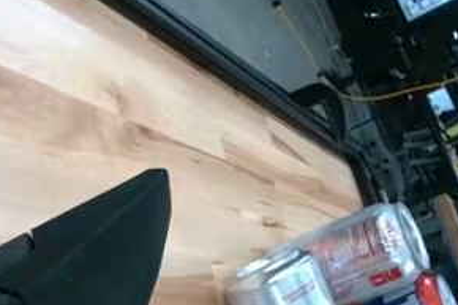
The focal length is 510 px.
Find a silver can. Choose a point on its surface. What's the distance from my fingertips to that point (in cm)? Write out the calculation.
Where the fingertips would meet: pixel (339, 192), depth ≈ 11.0 cm
Silver can: pixel (370, 250), depth ≈ 37.1 cm
Forward = object depth - fingertip depth = 37.1 - 11.0 = 26.1 cm
Right of the fingertips ≈ 4.7 cm
Down from the fingertips ≈ 8.8 cm
Distance = sqrt(forward^2 + right^2 + down^2) = sqrt(26.1^2 + 4.7^2 + 8.8^2) = 27.9 cm
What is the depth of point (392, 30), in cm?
365.7
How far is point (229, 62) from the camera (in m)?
0.50
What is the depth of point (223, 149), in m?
0.44
